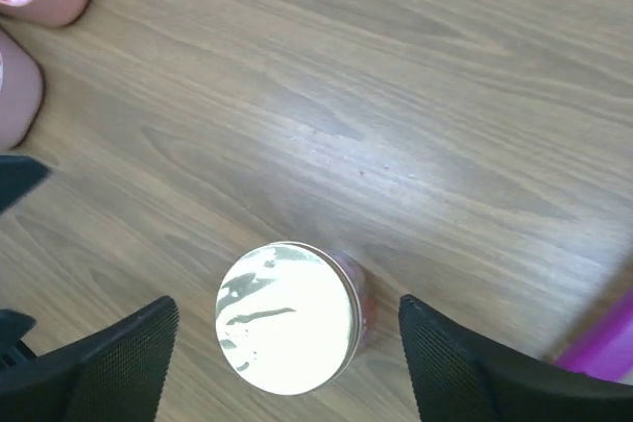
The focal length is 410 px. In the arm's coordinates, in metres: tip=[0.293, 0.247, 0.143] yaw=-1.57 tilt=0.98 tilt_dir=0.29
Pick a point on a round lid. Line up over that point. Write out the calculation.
Round lid: pixel (284, 307)
Where the gripper would land: (341, 294)
Offset right in the image ~ -0.031 m
Offset up in the image ~ -0.007 m
Image right, in the arm's axes = (cos(yaw), sin(yaw)) = (cos(-1.57), sin(-1.57)) = (0.001, -1.000)
Image up, in the arm's axes = (-sin(yaw), cos(yaw)) = (1.000, 0.001)
Move = offset right * image right + offset up * image up = -0.031 * (0.001, -1.000) + (-0.007) * (1.000, 0.001) = (-0.007, 0.031) m
New position = tip + move = (0.293, 0.247) + (-0.007, 0.031) = (0.286, 0.278) m
Distance to move = sqrt((-0.007)**2 + 0.031**2) = 0.032 m
Lined up before the move (within 0.02 m)? 0.032 >= 0.02, so no
